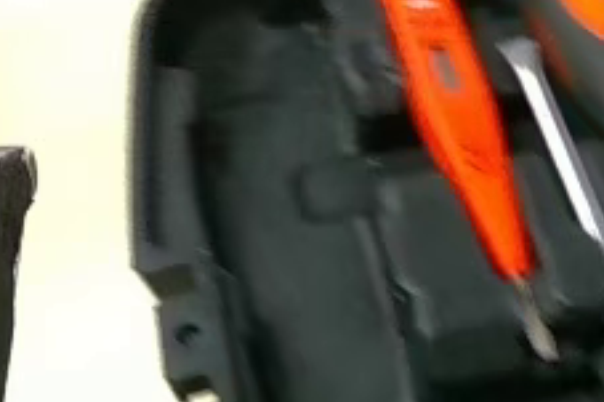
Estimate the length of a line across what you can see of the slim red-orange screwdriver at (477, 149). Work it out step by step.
Physical size ≈ 1.8 cm
Edge pixels: (437, 165), (507, 139)
Size in the image = sqrt((507 - 437)^2 + (165 - 139)^2) = 75 px
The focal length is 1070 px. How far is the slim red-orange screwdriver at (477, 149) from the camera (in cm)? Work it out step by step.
Depth = focal length * physical size / size in the image = 1070 * 1.8 / 75 = 25.7 cm
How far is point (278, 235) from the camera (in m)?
0.252
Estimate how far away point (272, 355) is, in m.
0.230
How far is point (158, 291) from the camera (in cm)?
22.6
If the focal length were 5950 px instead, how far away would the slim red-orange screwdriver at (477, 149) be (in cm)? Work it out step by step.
Depth = focal length * physical size / size in the image = 5950 * 1.8 / 75 = 142.8 cm
